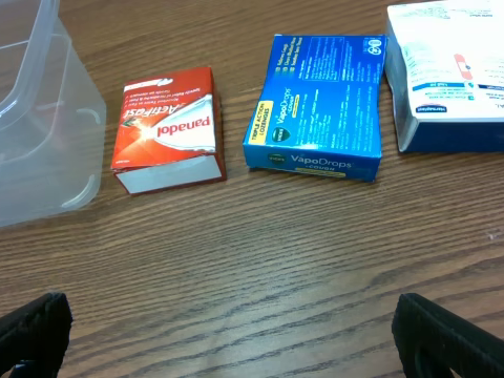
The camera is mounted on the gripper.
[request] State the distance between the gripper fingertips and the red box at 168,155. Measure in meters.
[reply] Roughly 0.137 m.
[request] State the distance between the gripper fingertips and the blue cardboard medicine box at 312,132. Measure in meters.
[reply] Roughly 0.137 m.
